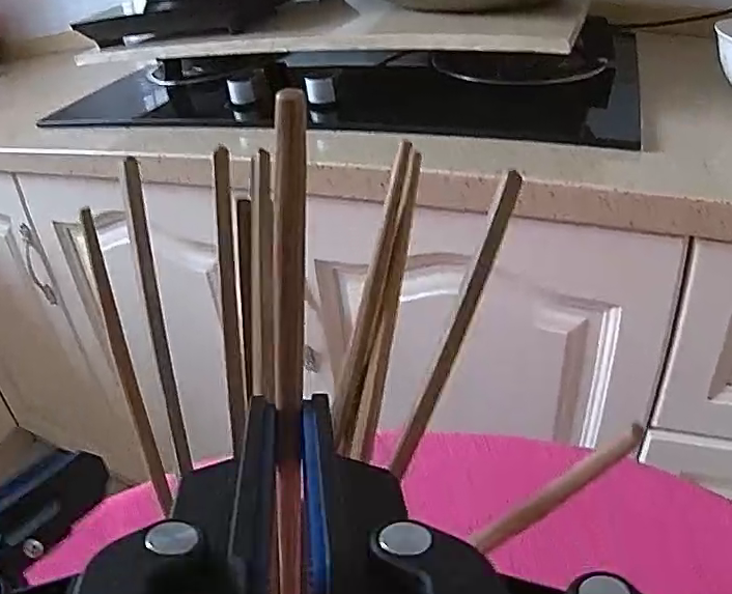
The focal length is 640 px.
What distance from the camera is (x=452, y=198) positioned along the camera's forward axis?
525 millimetres

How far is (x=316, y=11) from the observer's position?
769 millimetres

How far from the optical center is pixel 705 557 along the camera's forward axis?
29.5 cm

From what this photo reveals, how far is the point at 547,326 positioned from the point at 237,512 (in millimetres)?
516

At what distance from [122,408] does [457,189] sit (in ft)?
2.42

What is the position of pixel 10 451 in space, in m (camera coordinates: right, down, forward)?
(-0.798, 0.369, 1.269)

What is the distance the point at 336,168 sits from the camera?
1.813ft

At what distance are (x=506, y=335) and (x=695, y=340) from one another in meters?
0.18

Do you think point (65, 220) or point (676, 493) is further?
point (65, 220)

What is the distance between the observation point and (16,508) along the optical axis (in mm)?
146

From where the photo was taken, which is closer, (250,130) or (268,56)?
(250,130)

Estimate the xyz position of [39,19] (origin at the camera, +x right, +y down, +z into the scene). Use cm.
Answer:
(-79.2, -68.3, 131.7)

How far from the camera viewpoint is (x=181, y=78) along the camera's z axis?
2.703 ft

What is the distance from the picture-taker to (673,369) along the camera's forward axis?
21.24 inches

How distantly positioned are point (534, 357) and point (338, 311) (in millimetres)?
208

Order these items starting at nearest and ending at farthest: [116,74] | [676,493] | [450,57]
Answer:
1. [676,493]
2. [450,57]
3. [116,74]

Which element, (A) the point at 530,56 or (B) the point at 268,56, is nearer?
(A) the point at 530,56

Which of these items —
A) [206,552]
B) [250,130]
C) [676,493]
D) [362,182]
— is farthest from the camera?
[250,130]

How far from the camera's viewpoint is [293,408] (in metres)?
0.12

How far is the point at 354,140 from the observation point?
0.59 metres

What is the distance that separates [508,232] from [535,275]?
0.05 metres

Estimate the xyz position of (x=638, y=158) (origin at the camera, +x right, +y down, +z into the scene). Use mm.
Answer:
(234, -113, 501)

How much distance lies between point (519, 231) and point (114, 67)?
823 mm
